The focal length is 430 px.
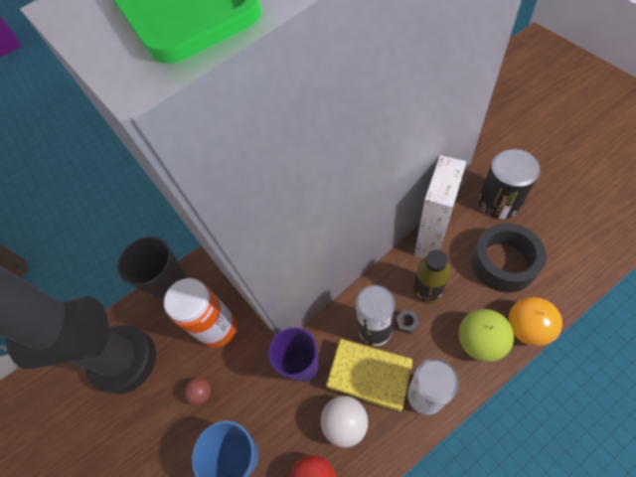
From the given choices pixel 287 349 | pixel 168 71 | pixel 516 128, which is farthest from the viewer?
pixel 516 128

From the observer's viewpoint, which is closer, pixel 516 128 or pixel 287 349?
pixel 287 349

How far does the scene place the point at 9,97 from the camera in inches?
90.27

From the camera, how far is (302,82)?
33.9cm

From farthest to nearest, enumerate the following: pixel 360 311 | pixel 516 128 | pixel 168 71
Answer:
pixel 516 128 > pixel 360 311 > pixel 168 71

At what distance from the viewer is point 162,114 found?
272 mm

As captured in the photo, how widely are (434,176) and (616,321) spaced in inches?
46.21

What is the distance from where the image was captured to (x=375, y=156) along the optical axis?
50.0 cm

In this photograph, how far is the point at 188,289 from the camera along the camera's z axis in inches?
23.99

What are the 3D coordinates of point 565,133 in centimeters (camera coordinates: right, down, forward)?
(48.7, -20.6, 84.0)

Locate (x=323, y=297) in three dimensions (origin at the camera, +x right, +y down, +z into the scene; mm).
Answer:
(9, 96, 693)

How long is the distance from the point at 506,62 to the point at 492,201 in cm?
41.0

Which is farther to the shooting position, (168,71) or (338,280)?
(338,280)

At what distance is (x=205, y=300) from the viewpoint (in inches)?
23.61

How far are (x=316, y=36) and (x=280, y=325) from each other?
0.436 metres

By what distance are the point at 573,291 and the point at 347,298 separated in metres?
0.366

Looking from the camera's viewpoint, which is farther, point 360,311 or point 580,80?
point 580,80

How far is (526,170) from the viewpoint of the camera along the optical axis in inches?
26.85

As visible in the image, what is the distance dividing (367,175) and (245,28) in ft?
0.853

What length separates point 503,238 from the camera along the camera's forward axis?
2.382 feet

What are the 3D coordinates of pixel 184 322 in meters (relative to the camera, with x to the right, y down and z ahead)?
(-0.189, 0.119, 0.604)

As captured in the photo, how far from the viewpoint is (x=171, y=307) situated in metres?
0.599

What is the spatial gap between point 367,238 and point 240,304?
257 mm
